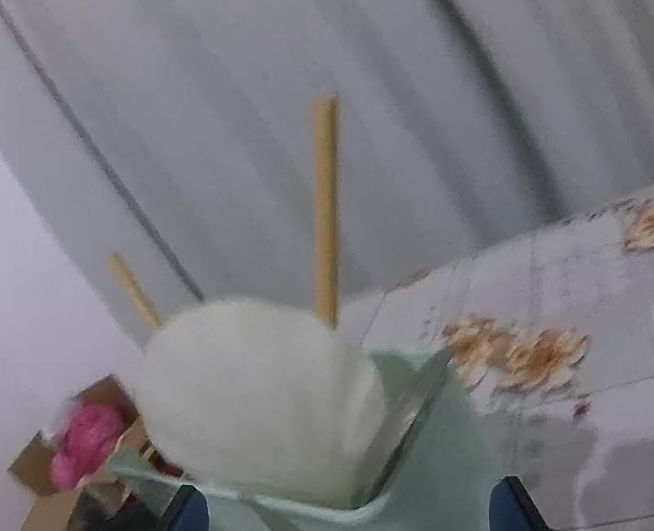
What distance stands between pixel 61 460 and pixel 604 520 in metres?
1.42

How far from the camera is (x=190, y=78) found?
3.714ft

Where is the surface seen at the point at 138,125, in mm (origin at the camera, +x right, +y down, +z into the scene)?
(-495, -388, 1228)

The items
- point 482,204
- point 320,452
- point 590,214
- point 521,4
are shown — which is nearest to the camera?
point 320,452

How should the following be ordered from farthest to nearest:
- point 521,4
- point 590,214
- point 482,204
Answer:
point 482,204 > point 521,4 > point 590,214

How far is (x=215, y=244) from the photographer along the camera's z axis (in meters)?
1.33

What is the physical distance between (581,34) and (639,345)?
760mm

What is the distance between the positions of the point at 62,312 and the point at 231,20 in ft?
2.83

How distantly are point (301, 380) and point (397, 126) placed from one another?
98.4 centimetres

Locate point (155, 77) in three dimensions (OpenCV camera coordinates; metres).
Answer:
(-0.430, -0.494, 1.155)

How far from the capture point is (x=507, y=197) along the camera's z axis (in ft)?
3.33

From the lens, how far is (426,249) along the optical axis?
1.13 m

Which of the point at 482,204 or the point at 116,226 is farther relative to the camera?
the point at 116,226

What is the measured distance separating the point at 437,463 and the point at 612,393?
8.40 inches

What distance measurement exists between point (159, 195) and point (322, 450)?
1303mm

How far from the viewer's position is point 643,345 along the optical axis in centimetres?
27.5

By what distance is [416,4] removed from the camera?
0.91m

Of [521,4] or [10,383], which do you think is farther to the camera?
[10,383]

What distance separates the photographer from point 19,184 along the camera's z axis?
107.4 cm

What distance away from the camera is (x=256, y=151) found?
46.13 inches

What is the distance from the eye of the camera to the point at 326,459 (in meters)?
0.11

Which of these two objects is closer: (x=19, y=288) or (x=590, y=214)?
(x=590, y=214)

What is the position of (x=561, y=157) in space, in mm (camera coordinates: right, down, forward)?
(419, -214, 828)
